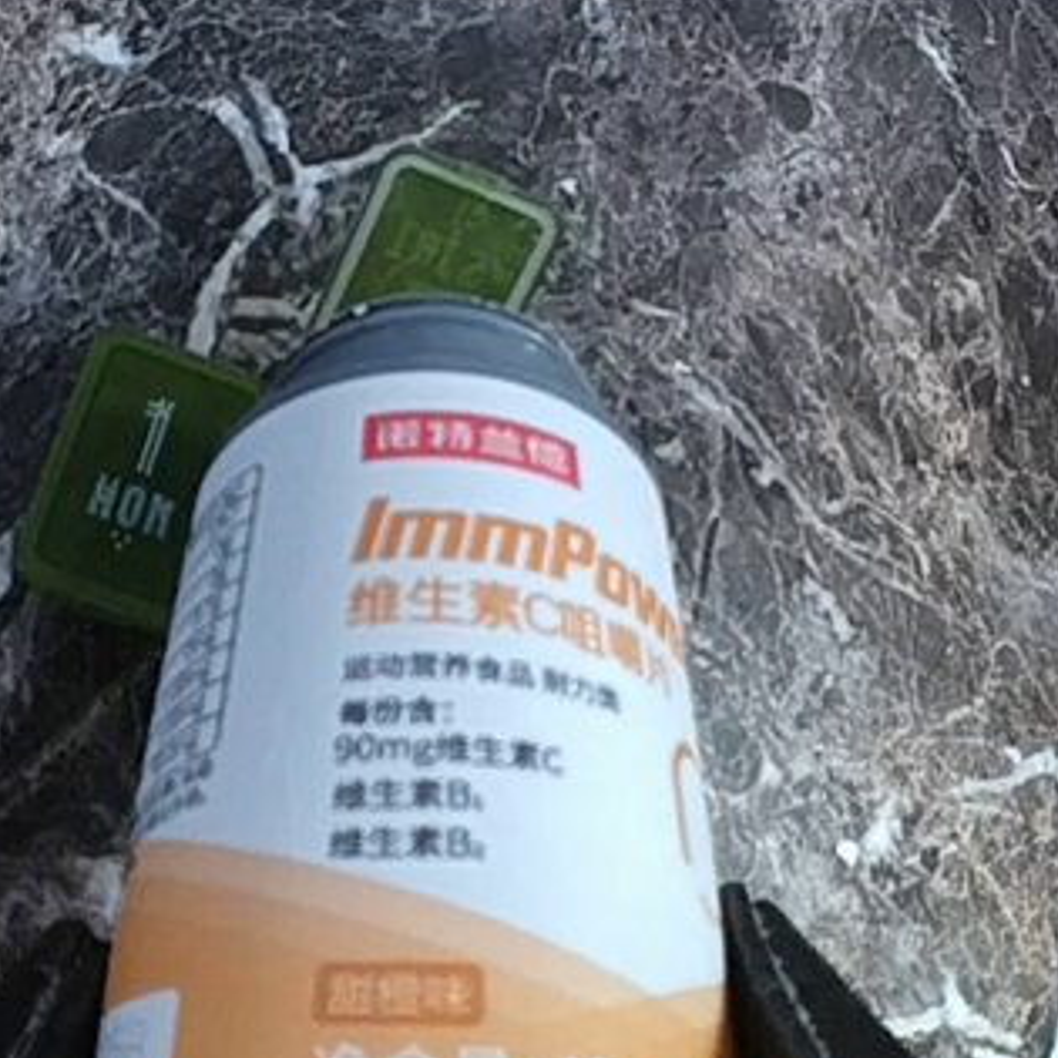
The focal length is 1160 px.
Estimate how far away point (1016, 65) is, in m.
0.331
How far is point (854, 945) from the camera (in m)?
0.189
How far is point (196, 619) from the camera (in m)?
0.100
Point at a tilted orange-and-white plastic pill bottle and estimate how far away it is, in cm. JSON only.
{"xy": [434, 690], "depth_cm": 8.3}
